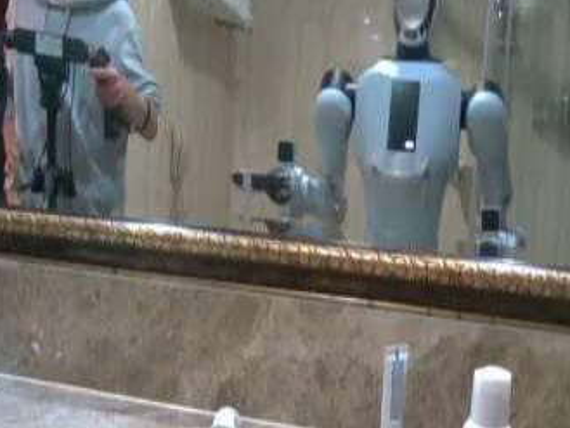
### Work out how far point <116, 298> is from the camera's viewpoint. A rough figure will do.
about 79 centimetres

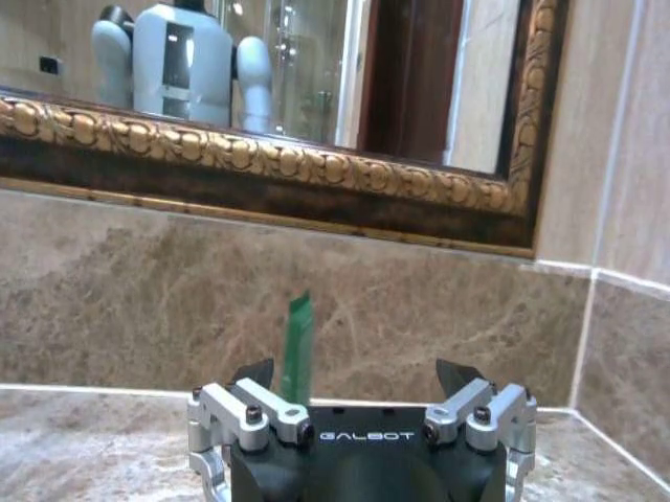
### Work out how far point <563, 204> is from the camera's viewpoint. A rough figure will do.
about 37 centimetres

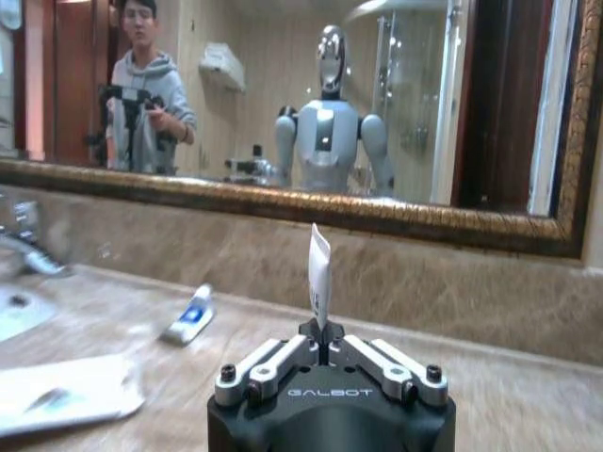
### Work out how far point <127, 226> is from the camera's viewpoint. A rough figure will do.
about 69 centimetres

